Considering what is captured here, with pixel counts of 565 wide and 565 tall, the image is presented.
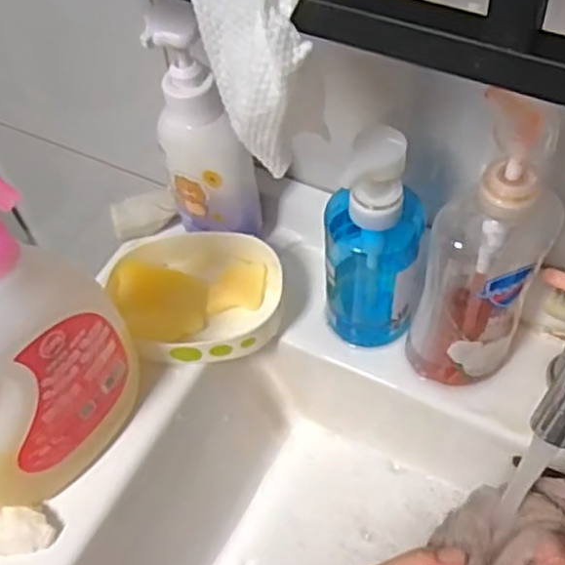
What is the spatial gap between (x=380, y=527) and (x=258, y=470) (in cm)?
11.8

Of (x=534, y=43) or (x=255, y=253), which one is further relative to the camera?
(x=255, y=253)

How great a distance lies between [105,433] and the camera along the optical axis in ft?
1.658

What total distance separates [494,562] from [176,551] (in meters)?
0.268

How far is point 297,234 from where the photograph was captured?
60.8cm

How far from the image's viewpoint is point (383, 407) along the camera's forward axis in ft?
1.881

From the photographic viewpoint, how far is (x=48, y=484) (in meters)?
0.478

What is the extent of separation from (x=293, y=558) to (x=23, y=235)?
640 mm

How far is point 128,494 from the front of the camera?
0.500 m

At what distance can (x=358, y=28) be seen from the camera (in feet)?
0.984

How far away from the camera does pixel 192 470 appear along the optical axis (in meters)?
0.551

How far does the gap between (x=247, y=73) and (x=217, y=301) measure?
0.889 feet

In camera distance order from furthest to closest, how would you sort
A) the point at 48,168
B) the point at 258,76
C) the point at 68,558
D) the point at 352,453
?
the point at 48,168 → the point at 352,453 → the point at 68,558 → the point at 258,76

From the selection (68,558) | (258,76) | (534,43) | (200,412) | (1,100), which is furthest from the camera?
(1,100)

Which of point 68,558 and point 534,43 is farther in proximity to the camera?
point 68,558

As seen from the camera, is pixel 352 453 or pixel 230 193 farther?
pixel 352 453

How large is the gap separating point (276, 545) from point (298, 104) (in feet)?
1.259

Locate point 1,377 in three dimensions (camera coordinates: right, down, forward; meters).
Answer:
(-0.157, 0.053, 0.396)

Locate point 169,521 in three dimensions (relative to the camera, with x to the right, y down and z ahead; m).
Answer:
(-0.087, 0.186, 0.537)

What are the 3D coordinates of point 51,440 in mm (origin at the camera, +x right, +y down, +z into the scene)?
(-148, 102, 450)

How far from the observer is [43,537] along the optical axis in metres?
0.469

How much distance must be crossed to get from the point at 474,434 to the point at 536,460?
0.577 ft

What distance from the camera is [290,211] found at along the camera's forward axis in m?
0.603
